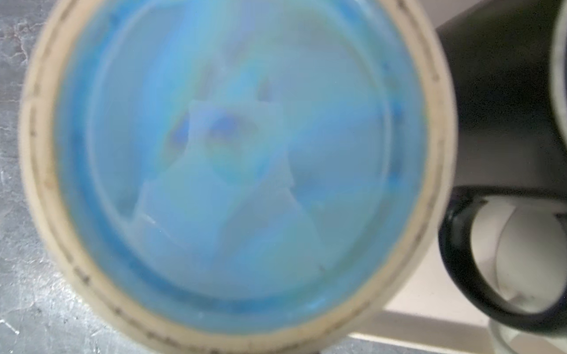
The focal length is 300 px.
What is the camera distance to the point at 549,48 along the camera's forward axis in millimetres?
77

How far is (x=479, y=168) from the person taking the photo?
4.48 inches

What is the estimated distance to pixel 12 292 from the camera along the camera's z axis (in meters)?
0.160

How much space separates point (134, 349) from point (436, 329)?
0.175m

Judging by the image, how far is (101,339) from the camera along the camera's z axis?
0.555ft

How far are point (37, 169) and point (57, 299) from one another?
0.512 feet

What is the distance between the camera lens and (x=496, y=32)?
0.093m

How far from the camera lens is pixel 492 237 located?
0.618 ft

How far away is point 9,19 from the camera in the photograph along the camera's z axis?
144 millimetres

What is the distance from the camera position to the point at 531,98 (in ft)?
0.275

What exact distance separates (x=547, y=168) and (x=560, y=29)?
0.033 metres

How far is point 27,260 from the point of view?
15.9 cm

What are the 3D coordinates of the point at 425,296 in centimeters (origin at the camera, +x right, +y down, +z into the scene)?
(8.0, 6.3, 18.7)

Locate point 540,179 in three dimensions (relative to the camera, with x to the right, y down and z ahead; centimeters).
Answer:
(7.1, 0.0, 9.3)

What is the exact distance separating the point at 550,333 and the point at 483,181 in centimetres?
4.8

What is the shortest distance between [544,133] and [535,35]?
23mm

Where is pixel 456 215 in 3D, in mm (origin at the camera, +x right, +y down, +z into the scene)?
(83, 17, 158)

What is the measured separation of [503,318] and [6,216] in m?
0.246
